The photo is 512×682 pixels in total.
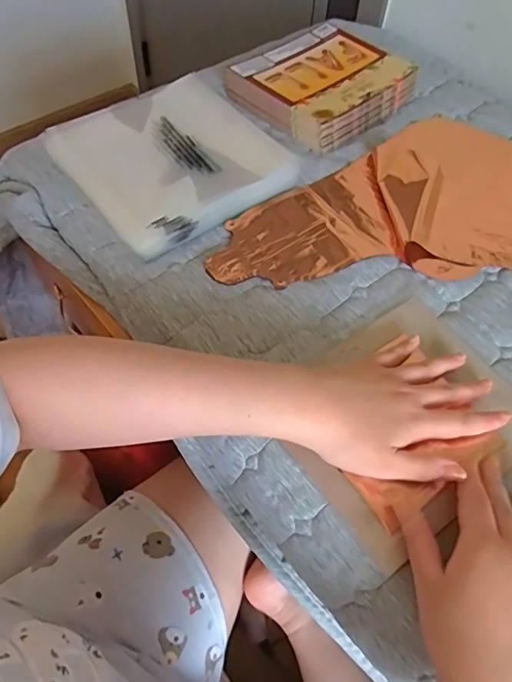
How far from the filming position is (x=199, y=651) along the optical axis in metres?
0.523

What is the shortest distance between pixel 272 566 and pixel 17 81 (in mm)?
1684

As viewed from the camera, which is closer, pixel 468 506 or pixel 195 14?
pixel 468 506

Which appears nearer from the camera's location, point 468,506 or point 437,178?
point 468,506

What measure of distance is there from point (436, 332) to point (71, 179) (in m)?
0.418

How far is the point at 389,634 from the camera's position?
1.166 ft

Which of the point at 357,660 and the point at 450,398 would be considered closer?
the point at 450,398

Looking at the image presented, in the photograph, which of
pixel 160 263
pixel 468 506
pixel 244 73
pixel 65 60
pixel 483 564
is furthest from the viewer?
pixel 65 60

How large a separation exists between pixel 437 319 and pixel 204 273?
22.9 cm

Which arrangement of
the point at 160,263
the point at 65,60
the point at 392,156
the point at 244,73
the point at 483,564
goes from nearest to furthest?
the point at 483,564 < the point at 160,263 < the point at 392,156 < the point at 244,73 < the point at 65,60

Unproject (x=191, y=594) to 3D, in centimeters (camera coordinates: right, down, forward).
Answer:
(-7.0, 27.3, 53.3)

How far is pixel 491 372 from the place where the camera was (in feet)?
1.448

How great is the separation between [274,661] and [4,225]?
2.919 feet

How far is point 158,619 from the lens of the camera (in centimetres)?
50.8

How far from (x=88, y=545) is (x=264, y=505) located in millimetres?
245

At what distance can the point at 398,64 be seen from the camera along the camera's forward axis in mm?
655

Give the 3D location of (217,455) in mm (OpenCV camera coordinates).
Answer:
(-35, 102, 442)

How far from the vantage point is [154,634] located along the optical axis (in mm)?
499

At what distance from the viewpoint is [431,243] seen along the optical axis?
1.670 feet

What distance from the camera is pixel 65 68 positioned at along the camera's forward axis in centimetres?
166.1

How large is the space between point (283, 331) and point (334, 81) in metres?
0.381

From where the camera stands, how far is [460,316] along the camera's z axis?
47.7 cm

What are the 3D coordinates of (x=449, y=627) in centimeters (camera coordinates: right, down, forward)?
(11.6, 17.2, 29.6)
